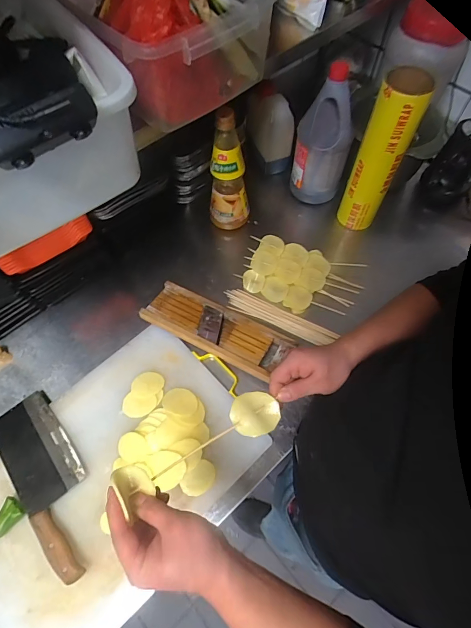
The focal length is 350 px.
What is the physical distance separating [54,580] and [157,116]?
2.377ft

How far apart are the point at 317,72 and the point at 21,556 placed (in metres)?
1.283

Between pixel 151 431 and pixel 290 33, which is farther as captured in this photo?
pixel 290 33

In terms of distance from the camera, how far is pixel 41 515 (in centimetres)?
55.7

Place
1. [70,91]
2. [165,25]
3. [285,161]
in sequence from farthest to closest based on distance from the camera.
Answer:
1. [285,161]
2. [165,25]
3. [70,91]

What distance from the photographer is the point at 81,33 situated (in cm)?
43.9

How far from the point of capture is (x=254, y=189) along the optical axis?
0.913 m

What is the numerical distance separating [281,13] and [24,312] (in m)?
0.786

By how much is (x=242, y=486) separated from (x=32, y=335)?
1.720 ft

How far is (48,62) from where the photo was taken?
42.2 centimetres

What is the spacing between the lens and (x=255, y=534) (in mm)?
1254

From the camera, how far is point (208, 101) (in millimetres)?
567

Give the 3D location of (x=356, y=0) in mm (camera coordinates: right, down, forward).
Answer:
(256, -662, 745)

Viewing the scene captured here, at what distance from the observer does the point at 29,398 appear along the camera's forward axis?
2.176ft

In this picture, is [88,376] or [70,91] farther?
[88,376]

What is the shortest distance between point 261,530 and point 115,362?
865 mm

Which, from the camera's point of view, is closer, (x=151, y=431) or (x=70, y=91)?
(x=70, y=91)

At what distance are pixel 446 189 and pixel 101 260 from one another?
32.30 inches

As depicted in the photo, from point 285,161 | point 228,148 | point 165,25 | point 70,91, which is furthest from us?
point 285,161

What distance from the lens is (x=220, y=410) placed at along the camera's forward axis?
2.076 ft

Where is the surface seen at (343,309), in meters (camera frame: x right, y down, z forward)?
(0.227, -0.010, 0.743)

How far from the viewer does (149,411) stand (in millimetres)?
642

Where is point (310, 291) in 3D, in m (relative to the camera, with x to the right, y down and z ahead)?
(0.161, -0.048, 0.756)
